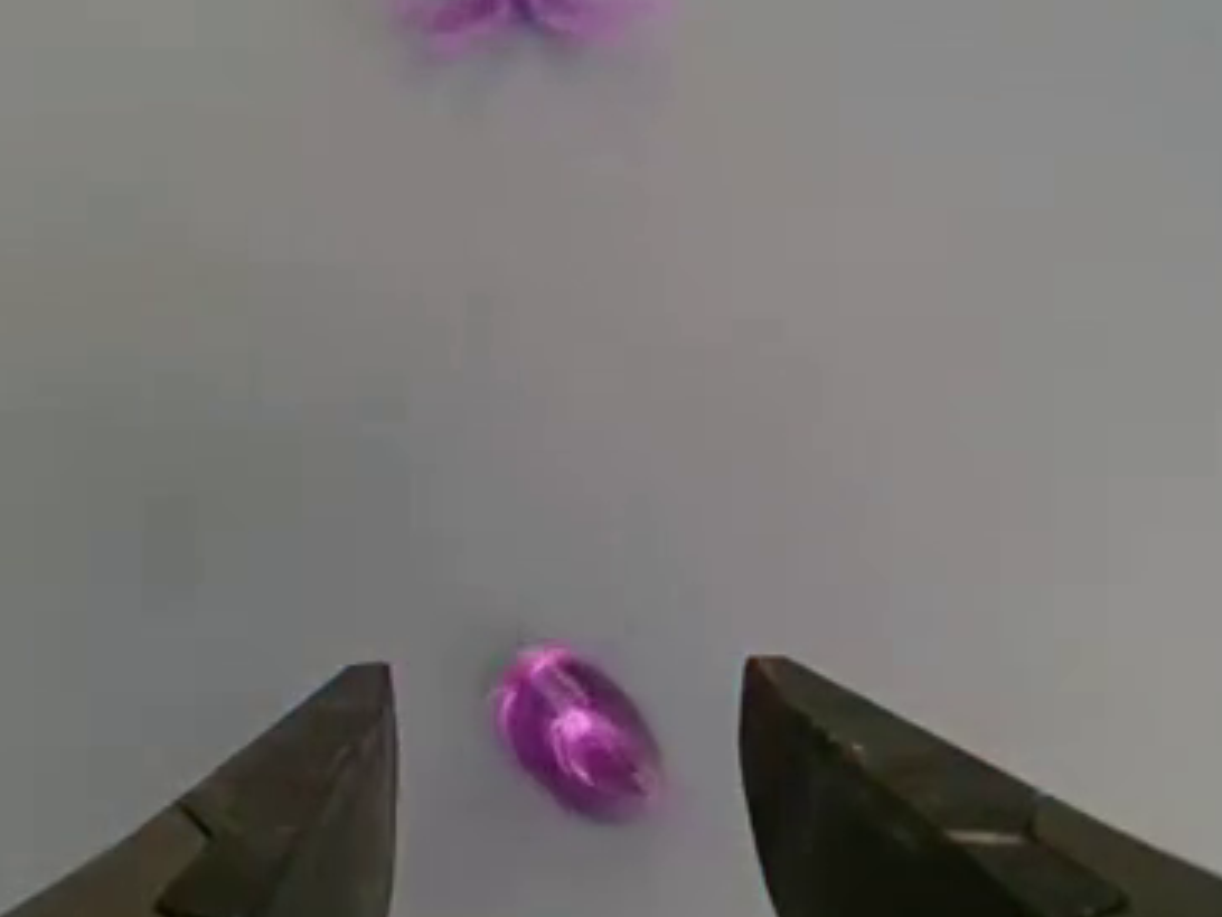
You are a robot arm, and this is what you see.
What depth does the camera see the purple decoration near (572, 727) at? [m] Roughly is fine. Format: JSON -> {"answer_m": 0.13}
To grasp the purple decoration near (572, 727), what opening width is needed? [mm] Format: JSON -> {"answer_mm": 14}
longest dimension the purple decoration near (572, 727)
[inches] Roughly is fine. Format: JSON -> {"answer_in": 1}
